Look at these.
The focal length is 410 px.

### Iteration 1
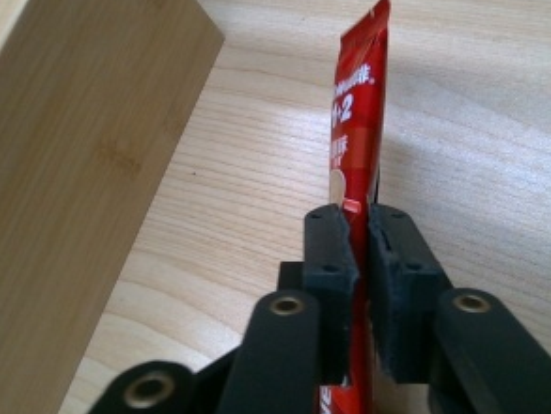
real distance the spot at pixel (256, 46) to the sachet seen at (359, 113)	0.108 m.
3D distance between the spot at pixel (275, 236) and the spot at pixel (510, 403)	0.111 m.
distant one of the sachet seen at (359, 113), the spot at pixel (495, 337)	The sachet seen at (359, 113).

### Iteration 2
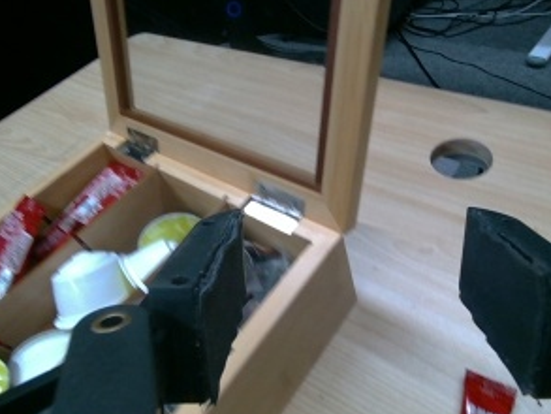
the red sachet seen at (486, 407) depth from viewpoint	0.200 m.
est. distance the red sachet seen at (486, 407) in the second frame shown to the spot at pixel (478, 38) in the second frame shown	1.701 m.

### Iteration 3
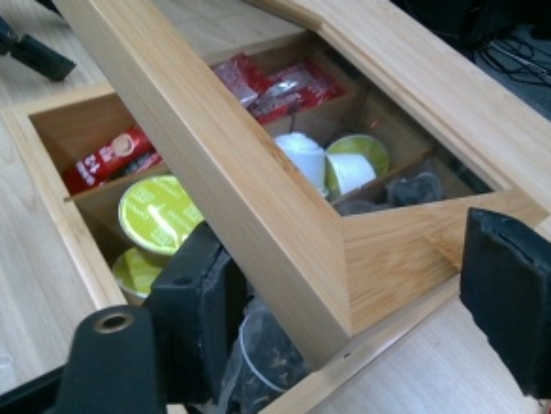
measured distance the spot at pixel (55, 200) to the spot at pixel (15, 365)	0.098 m.
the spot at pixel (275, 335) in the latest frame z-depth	0.194 m.
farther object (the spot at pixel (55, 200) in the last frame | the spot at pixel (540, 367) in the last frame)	The spot at pixel (55, 200) in the last frame.
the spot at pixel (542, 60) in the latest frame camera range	1.713 m.
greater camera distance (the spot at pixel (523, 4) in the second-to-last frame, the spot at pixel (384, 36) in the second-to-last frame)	The spot at pixel (523, 4) in the second-to-last frame.
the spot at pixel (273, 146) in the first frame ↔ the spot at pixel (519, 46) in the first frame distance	0.097 m.
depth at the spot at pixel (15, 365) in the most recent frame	0.237 m.
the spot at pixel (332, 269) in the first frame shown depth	0.074 m.
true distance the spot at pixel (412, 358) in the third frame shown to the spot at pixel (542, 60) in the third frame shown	1.982 m.
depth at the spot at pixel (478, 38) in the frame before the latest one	1.544 m.
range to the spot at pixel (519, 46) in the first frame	0.136 m.
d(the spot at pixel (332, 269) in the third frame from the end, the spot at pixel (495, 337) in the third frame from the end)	0.029 m.
